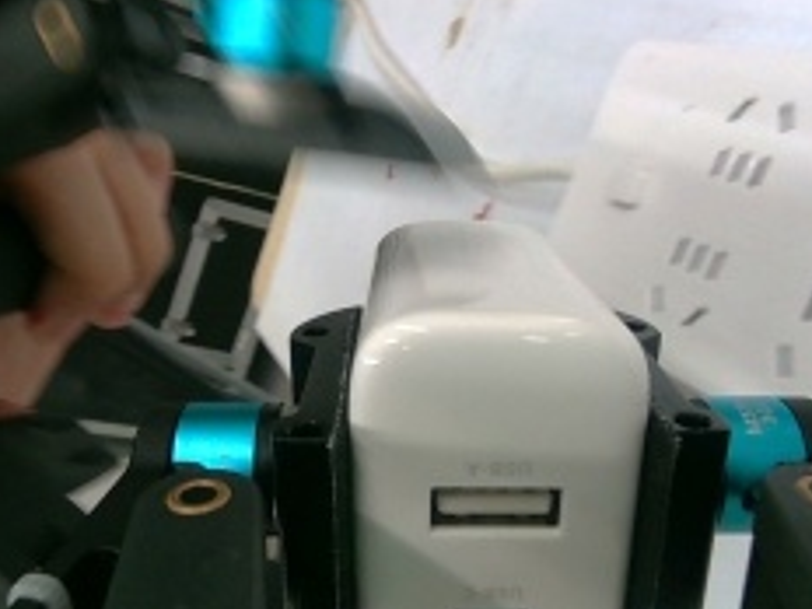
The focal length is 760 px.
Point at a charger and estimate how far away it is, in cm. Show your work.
Location: (498, 397)
Opposite edges: (355, 467), (633, 498)
Size in pixels = √((633 - 355)² + (498 - 467)²) = 280 px
True size ≈ 2.9 cm
Distance from the camera = focal length × true size / size in pixels = 760 × 2.9 / 280 = 7.9 cm
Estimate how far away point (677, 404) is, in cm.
8.2
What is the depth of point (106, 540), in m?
0.072
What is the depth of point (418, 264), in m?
0.092
